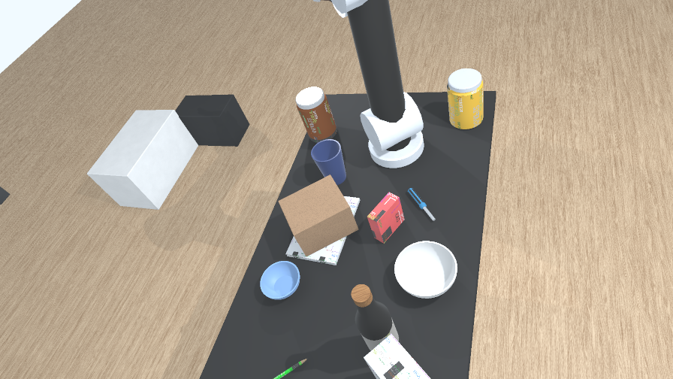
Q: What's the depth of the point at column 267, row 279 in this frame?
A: 98.0 centimetres
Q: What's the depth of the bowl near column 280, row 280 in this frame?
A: 98.6 centimetres
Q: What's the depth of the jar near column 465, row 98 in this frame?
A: 105.2 centimetres
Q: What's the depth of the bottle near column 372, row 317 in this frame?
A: 69.4 centimetres
